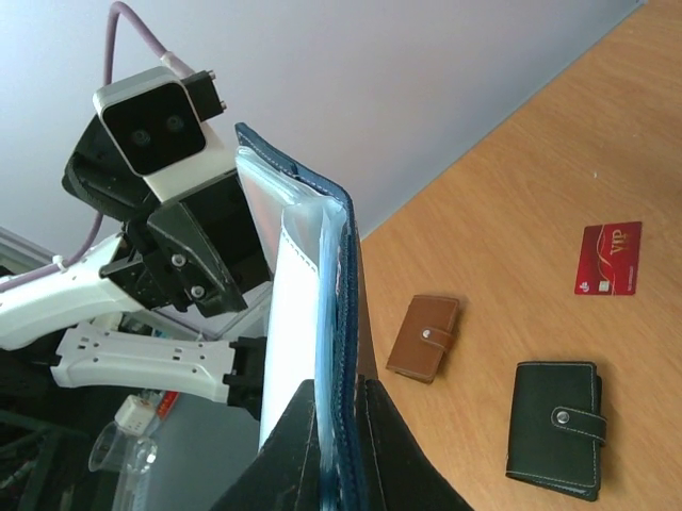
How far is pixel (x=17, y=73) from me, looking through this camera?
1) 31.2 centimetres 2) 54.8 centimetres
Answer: 2)
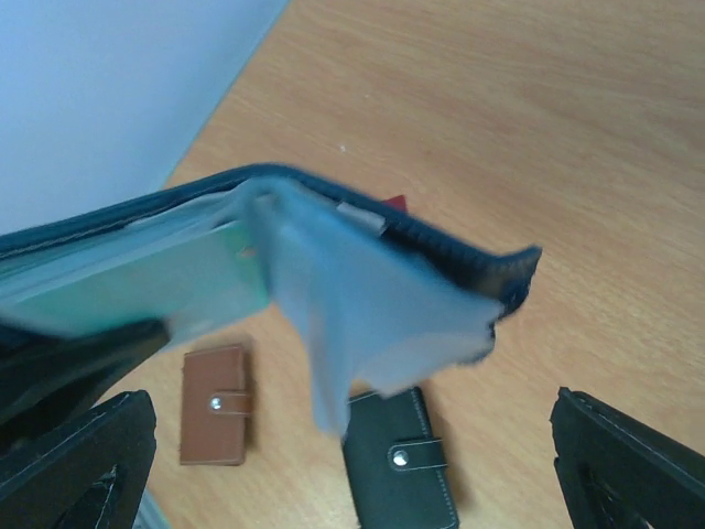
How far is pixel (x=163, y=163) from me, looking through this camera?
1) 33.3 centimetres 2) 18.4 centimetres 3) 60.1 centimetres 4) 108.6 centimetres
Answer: 3)
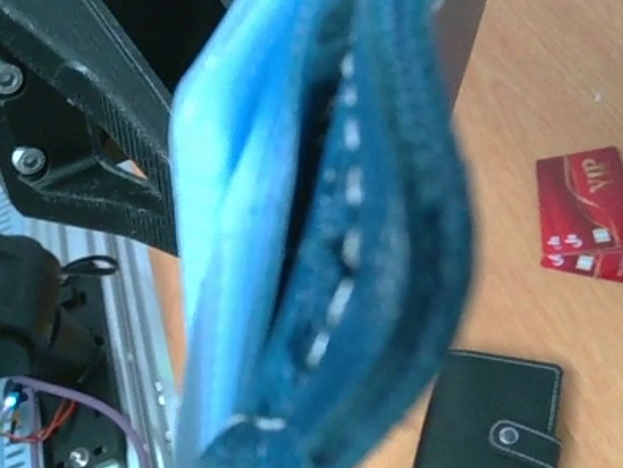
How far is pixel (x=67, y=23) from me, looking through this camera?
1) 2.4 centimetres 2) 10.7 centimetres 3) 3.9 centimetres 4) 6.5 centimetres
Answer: 2)
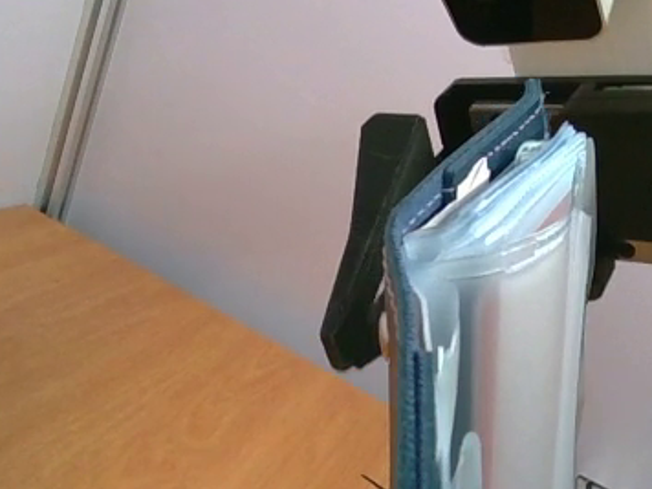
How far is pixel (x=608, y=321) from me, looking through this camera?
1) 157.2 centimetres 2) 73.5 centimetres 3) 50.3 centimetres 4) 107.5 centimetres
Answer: 2)
